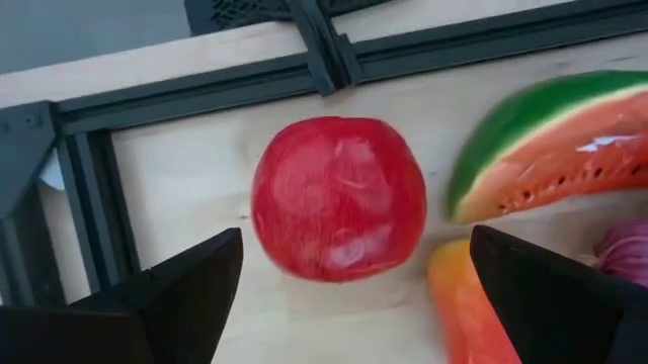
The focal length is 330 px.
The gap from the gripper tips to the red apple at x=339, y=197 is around 1 inch.
